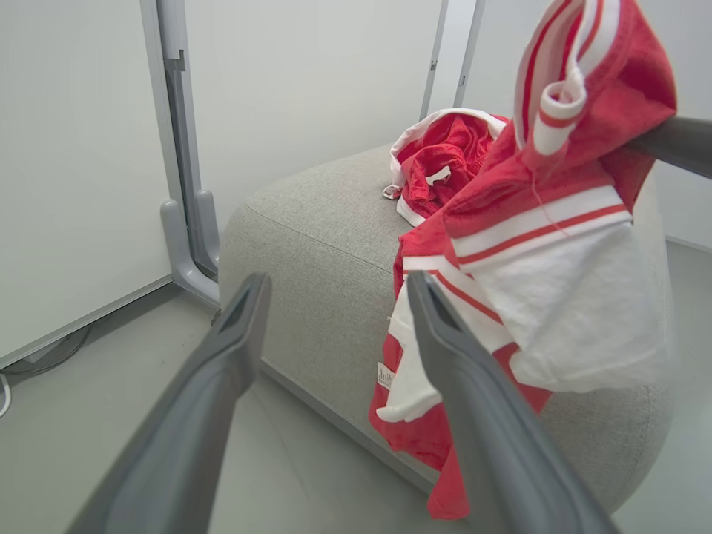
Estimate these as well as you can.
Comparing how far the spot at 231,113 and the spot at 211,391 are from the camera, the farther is the spot at 231,113.
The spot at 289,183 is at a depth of 0.524m.
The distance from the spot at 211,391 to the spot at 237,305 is 0.025m.
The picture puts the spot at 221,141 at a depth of 0.729m.
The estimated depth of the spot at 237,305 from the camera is 0.089m.
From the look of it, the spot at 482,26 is 1.181m from the camera.
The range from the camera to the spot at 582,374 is 0.167m.
